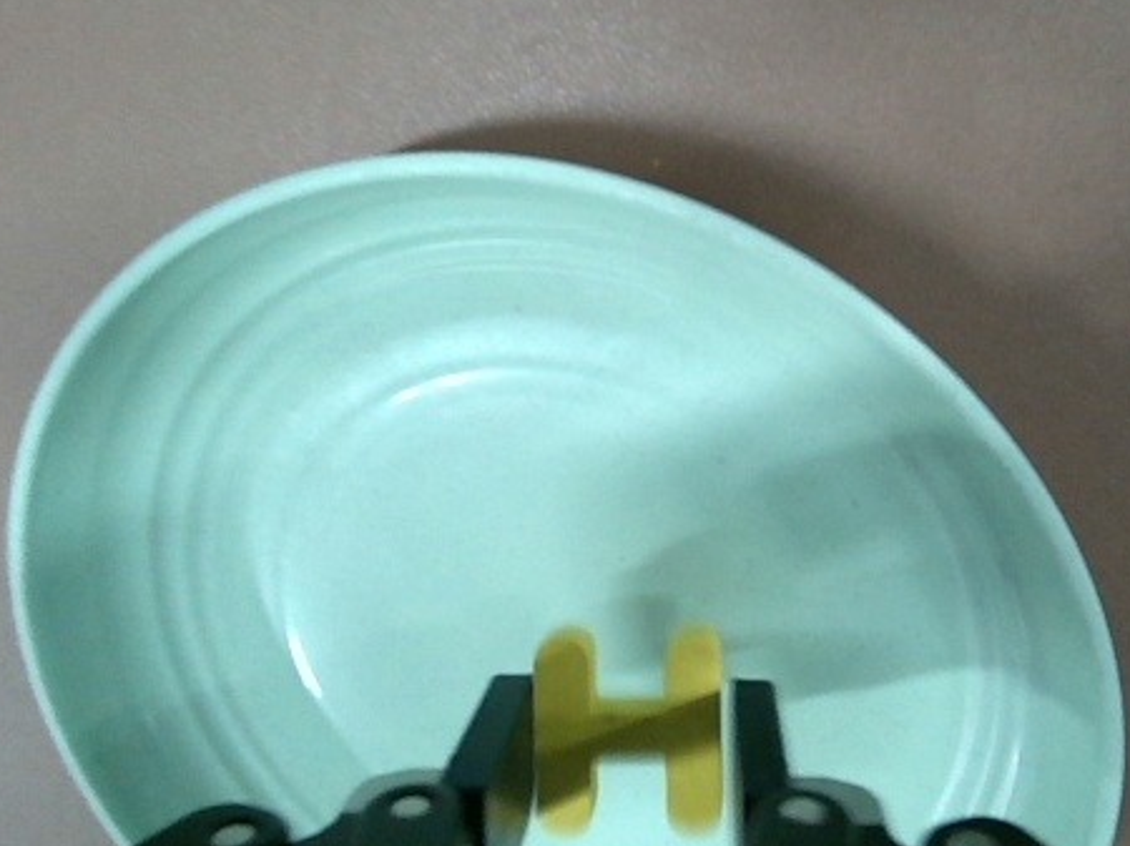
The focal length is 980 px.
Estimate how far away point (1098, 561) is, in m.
0.17
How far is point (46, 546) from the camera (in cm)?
18.7
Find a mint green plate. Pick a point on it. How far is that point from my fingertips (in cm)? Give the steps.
Where the fingertips would meet: pixel (629, 762), depth ≈ 16.4 cm
Mint green plate: pixel (413, 415), depth ≈ 17.7 cm
Ahead = object depth - fingertip depth = 17.7 - 16.4 = 1.3 cm
Right of the fingertips ≈ -4.0 cm
Down from the fingertips ≈ -5.8 cm
Total distance = √(ahead² + right² + down²) = √(1.3² + (-4.0)² + (-5.8)²) = 7.2 cm
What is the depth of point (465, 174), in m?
0.14
